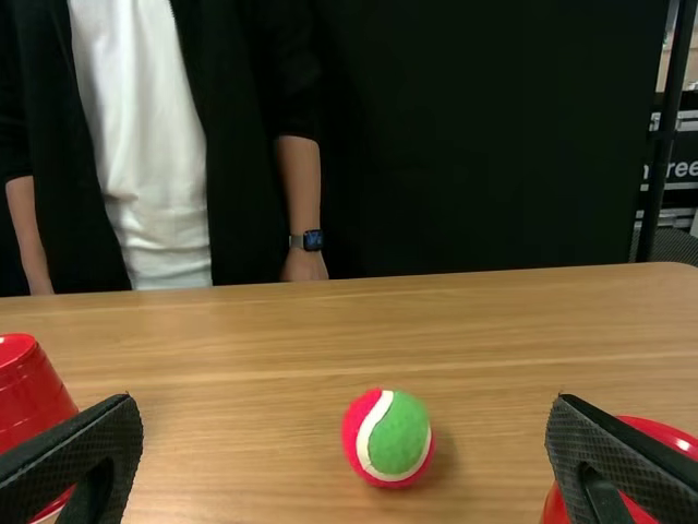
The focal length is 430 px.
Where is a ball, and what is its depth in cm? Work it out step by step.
Pixel: (387, 438)
Edges: (387, 390), (387, 488)
Size in pixels = 488 - 390 = 98 px
True size ≈ 6.4 cm
Depth = focal length · true size / size in pixels = 430 · 6.4 / 98 = 28.1 cm
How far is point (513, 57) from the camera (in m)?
0.73
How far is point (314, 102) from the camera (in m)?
0.69
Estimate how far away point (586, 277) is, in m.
0.59
